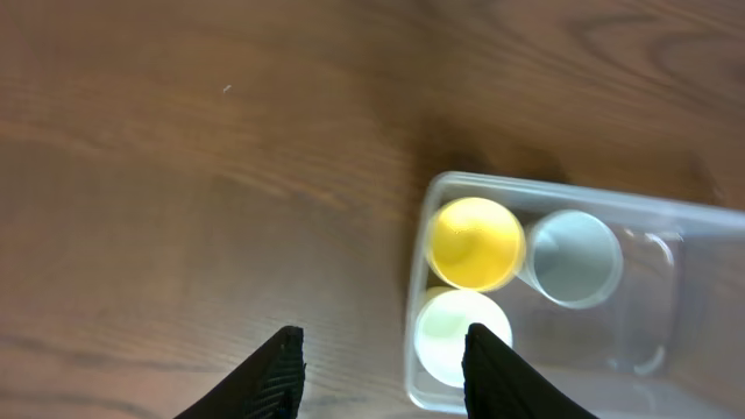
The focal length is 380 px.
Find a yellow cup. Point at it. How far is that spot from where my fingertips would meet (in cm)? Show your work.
Where the fingertips would meet: at (372, 344), depth ≈ 9.5 cm
Yellow cup: at (474, 232), depth ≈ 38.1 cm
Forward = object depth − fingertip depth = 38.1 − 9.5 = 28.6 cm
Right of the fingertips ≈ 10.0 cm
Down from the fingertips ≈ -1.2 cm
Straight-line distance = √(forward² + right² + down²) = √(28.6² + 10.0² + (-1.2)²) = 30.3 cm
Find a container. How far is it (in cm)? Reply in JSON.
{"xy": [640, 354], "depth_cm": 40.2}
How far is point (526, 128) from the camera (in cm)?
40.5
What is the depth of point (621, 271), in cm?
40.5
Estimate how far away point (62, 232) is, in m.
0.37
